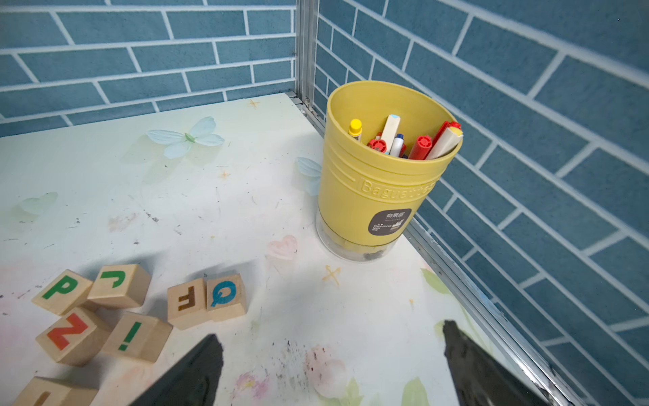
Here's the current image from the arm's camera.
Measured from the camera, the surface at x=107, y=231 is 27cm away.
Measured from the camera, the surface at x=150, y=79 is 39cm away.
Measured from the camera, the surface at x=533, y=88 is 21cm away.
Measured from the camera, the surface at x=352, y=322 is 24cm away.
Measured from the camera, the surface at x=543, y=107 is 21cm away.
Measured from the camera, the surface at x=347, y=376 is 21cm away.
